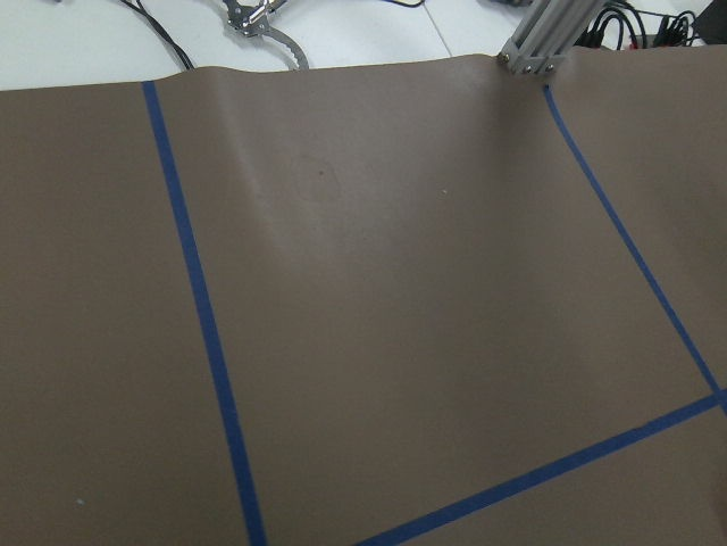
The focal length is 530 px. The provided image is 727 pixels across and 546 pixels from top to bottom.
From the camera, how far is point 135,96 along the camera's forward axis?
1.436ft

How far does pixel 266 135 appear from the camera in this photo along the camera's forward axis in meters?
0.456

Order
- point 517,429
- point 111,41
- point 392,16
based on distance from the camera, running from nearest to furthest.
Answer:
point 517,429, point 111,41, point 392,16

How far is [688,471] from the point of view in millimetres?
428

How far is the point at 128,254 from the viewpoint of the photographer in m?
0.381

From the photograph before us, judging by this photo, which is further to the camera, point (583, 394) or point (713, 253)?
point (713, 253)

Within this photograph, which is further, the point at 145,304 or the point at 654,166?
the point at 654,166

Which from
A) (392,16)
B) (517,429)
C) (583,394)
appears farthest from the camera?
(392,16)

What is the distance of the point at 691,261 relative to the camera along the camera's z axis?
20.91 inches

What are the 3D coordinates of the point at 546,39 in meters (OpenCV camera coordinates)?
(0.185, -0.238, 0.533)

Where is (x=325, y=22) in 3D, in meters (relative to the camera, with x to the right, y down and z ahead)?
(-0.050, -0.331, 0.690)

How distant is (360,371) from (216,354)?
104mm

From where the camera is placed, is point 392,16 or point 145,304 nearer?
point 145,304

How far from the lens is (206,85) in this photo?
0.460 metres

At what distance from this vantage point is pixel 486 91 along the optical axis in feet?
1.820

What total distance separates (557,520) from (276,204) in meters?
0.321

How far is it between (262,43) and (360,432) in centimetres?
49.2

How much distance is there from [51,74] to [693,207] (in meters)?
0.695

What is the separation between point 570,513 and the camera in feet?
1.270

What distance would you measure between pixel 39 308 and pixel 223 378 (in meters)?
0.129

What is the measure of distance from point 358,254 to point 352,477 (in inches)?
6.73

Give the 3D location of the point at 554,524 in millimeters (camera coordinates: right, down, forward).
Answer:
(138, 180, 380)

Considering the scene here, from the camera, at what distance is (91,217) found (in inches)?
15.13
